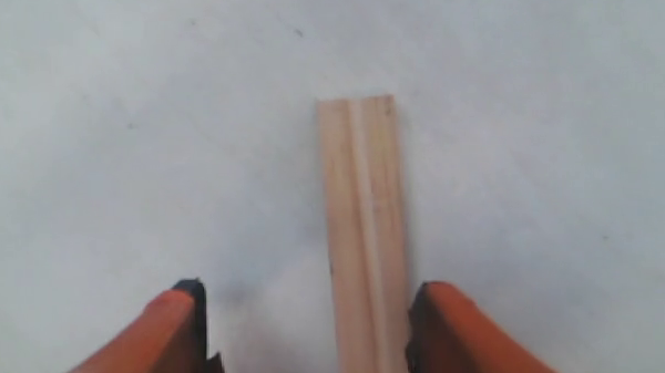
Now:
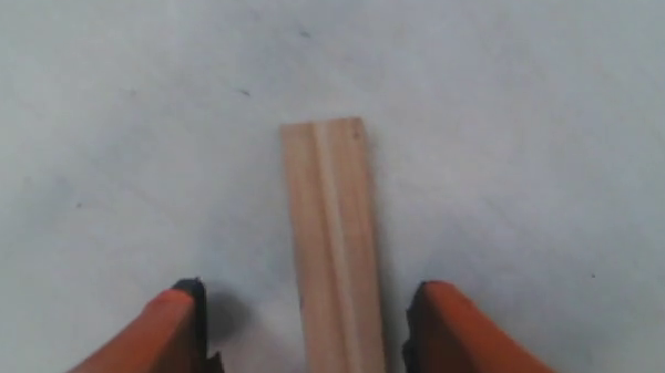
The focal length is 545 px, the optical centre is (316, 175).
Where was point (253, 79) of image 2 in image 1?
[309, 17]
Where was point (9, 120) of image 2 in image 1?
[74, 35]
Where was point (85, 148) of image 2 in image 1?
[144, 69]
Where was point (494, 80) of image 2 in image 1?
[536, 40]
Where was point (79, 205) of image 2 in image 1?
[133, 122]
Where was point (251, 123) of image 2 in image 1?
[302, 60]
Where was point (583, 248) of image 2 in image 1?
[599, 206]
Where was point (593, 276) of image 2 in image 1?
[605, 232]
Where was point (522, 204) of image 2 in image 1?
[548, 159]
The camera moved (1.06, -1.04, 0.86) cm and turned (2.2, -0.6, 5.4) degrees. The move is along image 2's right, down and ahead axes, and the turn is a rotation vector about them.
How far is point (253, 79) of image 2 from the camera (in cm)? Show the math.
Same point in image 1: (309, 17)
Lens distortion: small
With the camera's turn undone = (309, 17) rotated by (-2.2, 0.6, -5.4) degrees = (301, 41)
Parallax in x = 301 − 253 = 48 px
Pixels from centre = 301 − 316 = -15 px
Depth = (focal length × move right − pixels from centre × move ahead) / parallax = (545 × 1.06 − (-15) × 0.86) / 48 = (577.7 − (-12.9)) / 48 = 590.6 / 48 = 12.3 cm
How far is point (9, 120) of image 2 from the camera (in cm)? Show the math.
Same point in image 1: (74, 35)
Lens distortion: small
With the camera's turn undone = (74, 35) rotated by (-2.2, 0.6, -5.4) degrees = (72, 80)
Parallax in x = 72 − 9 = 63 px
Pixels from centre = 72 − 316 = -244 px
Depth = (focal length × move right − pixels from centre × move ahead) / parallax = (545 × 1.06 − (-244) × 0.86) / 63 = (577.7 − (-209.84)) / 63 = 787.54 / 63 = 12.5 cm
